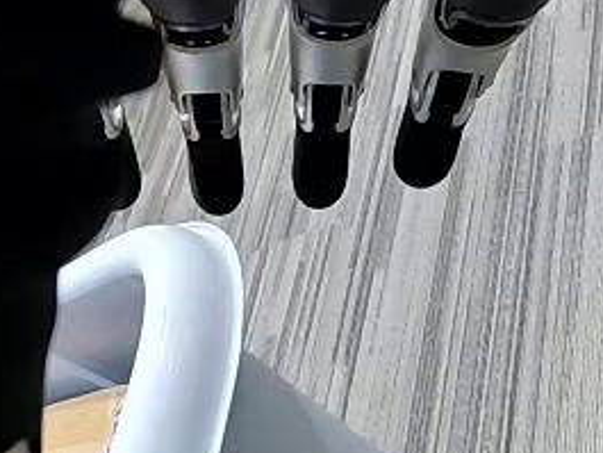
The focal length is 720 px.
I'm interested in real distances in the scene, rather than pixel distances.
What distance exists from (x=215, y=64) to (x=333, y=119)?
33mm

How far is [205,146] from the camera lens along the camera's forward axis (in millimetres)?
173

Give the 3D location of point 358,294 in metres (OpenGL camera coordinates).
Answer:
(0.076, -0.093, -0.963)

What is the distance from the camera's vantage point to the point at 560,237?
77.4 cm

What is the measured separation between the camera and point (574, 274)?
2.419 feet

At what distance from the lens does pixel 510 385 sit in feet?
2.34

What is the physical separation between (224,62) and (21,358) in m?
0.11

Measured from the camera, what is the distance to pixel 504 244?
826 millimetres

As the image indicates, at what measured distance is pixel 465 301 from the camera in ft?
2.69

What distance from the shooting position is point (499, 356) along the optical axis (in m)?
0.74

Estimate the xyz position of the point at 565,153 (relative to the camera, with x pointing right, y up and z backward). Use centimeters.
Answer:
(29.7, 7.9, -83.8)

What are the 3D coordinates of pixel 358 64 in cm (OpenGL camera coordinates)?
(1.2, 3.5, -16.4)

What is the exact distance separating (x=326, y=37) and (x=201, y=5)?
0.099 ft

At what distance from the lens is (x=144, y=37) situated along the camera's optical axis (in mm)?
65

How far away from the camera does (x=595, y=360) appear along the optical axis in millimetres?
669
